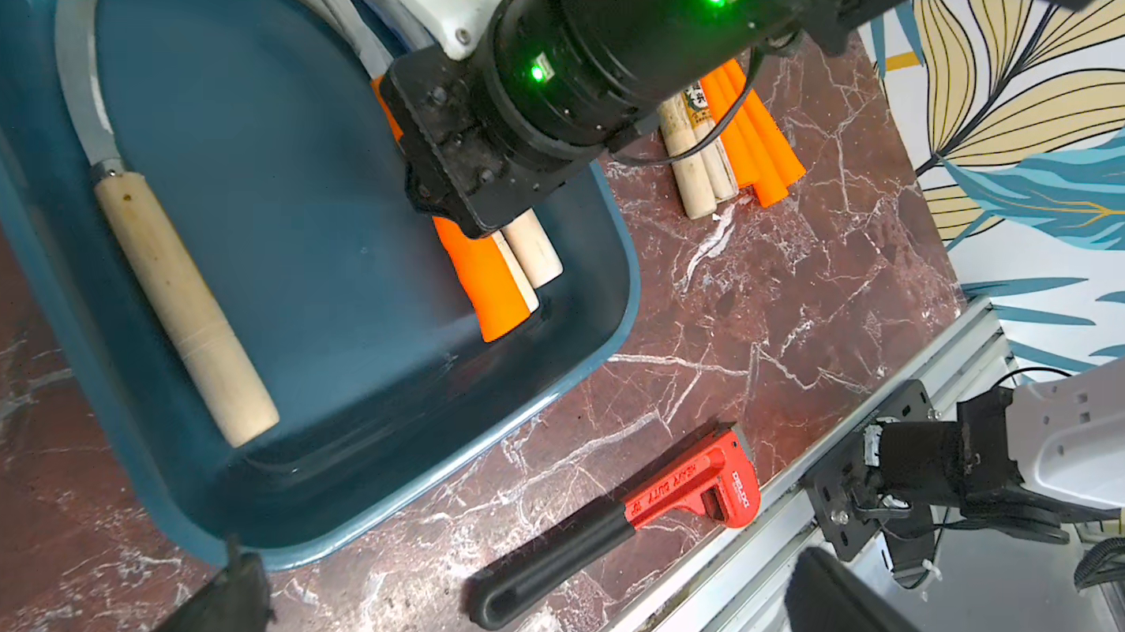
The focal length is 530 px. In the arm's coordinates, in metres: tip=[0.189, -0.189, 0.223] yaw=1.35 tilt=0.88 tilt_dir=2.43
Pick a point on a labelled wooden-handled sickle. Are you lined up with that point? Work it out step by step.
Labelled wooden-handled sickle: at (192, 317)
Where the gripper would land if lowered straight down: (336, 487)
Error right in the image ≈ -0.068 m
Error up in the image ≈ 0.069 m
Image right, in the arm's axes = (cos(yaw), sin(yaw)) = (cos(1.35), sin(1.35)) = (0.219, 0.976)
Image up, in the arm's axes = (-sin(yaw), cos(yaw)) = (-0.976, 0.219)
Move = error right × image right + error up × image up = -0.068 × (0.219, 0.976) + 0.069 × (-0.976, 0.219) = (-0.082, -0.051) m
Goal = tip + move = (0.189, -0.189) + (-0.082, -0.051) = (0.107, -0.240) m
Length of the move = √((-0.082)² + (-0.051)²) = 0.097 m
Lined up (within 0.02 m)? 0.097 ≥ 0.02, so no
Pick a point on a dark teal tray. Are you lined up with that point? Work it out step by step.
Dark teal tray: at (239, 97)
Where the gripper would land if lowered straight down: (336, 487)
Error right in the image ≈ -0.064 m
Error up in the image ≈ 0.185 m
Image right, in the arm's axes = (cos(yaw), sin(yaw)) = (cos(1.35), sin(1.35)) = (0.219, 0.976)
Image up, in the arm's axes = (-sin(yaw), cos(yaw)) = (-0.976, 0.219)
Move = error right × image right + error up × image up = -0.064 × (0.219, 0.976) + 0.185 × (-0.976, 0.219) = (-0.195, -0.022) m
Goal = tip + move = (0.189, -0.189) + (-0.195, -0.022) = (-0.006, -0.211) m
Length of the move = √((-0.195)² + (-0.022)²) = 0.196 m
Lined up (within 0.02 m)? 0.196 ≥ 0.02, so no
